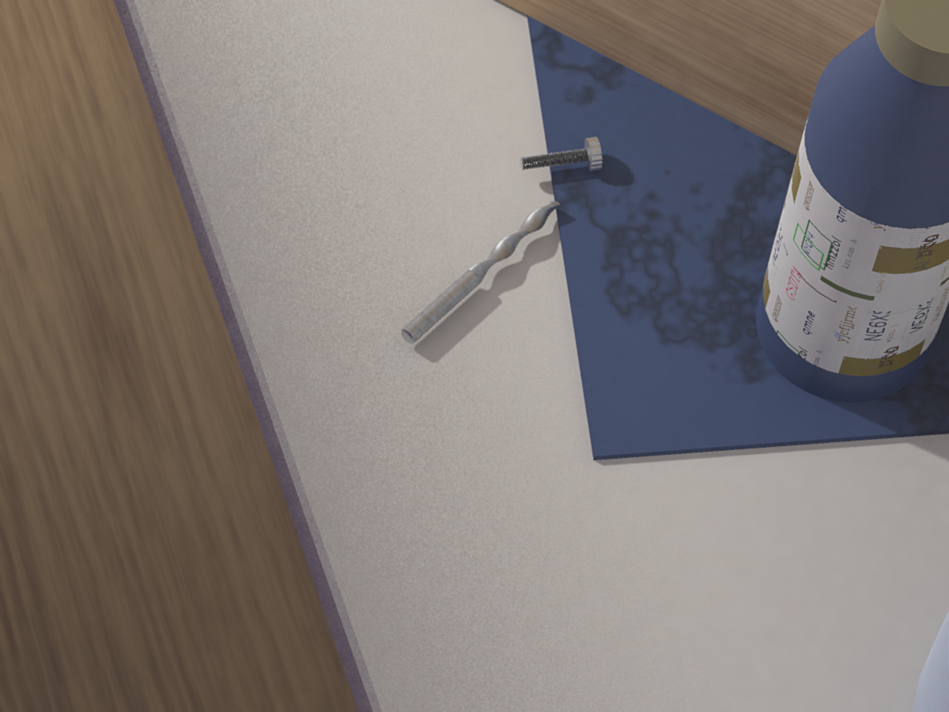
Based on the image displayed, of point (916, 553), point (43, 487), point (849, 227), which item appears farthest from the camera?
point (43, 487)

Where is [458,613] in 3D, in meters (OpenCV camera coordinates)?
(-0.004, 0.068, 0.762)

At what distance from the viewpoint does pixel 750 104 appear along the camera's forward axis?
83.1 cm

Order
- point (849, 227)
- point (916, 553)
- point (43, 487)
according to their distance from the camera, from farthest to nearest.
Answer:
point (43, 487) > point (916, 553) > point (849, 227)

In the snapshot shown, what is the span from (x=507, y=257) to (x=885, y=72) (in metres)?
0.154

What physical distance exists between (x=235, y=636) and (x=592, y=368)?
30.86 inches

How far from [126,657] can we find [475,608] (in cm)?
80.6

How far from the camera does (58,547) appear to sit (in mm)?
1573

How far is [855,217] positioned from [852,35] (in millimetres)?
79

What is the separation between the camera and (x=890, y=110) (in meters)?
0.696

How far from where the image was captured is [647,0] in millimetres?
821

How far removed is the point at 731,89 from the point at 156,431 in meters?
0.828

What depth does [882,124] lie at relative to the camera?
2.294 ft

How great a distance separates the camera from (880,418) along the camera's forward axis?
79.6cm

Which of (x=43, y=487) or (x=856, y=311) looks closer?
(x=856, y=311)

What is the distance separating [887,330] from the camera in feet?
2.508

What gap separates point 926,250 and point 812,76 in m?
0.092

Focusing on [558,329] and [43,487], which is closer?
[558,329]

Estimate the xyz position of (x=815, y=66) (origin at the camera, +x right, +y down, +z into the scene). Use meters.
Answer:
(0.094, -0.080, 0.802)

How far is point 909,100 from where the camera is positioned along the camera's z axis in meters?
0.692

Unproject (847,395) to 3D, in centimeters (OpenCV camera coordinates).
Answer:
(10.2, 1.1, 79.5)

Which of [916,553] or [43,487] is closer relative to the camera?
[916,553]

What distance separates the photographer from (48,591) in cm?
155.9
